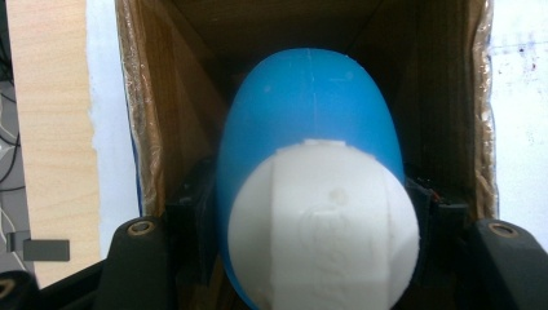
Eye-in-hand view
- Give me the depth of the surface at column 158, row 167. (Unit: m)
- ~0.082 m
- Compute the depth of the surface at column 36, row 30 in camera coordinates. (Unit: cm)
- ~25.5 cm
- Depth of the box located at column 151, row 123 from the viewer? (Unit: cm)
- ~8.1 cm
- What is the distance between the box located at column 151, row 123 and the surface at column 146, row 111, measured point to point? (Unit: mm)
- ~4 mm
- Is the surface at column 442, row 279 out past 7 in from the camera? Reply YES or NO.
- NO
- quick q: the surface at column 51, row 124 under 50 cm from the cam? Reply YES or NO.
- YES
